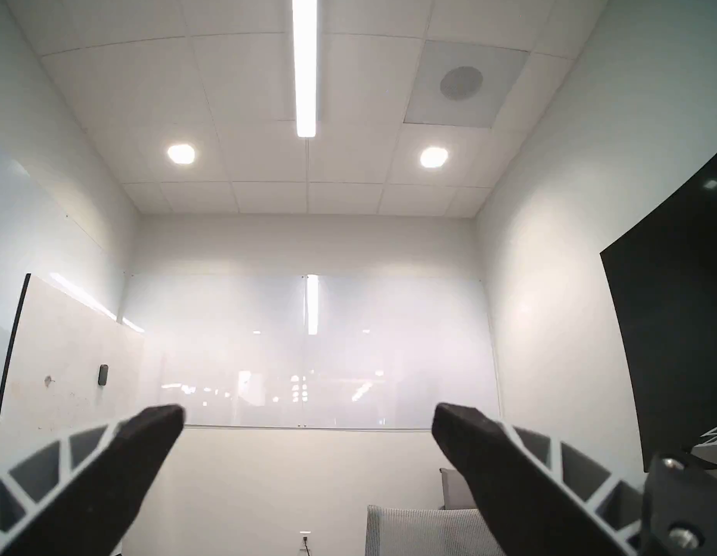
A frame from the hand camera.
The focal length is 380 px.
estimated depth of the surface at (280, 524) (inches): 92.9
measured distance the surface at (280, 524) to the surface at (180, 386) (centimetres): 125.0
